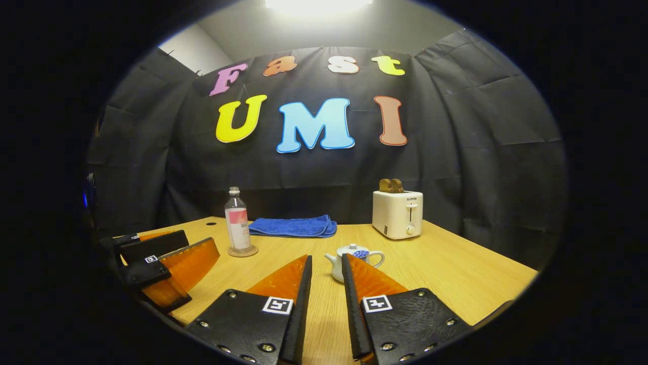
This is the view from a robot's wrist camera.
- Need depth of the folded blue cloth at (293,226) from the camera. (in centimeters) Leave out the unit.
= 58.3
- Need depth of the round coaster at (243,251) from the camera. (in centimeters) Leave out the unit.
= 36.3
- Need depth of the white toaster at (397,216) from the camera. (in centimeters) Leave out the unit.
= 43.9
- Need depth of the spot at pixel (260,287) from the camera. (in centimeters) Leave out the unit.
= 8.1
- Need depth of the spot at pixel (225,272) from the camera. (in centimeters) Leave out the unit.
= 26.0
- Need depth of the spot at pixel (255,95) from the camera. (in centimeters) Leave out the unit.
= 72.2
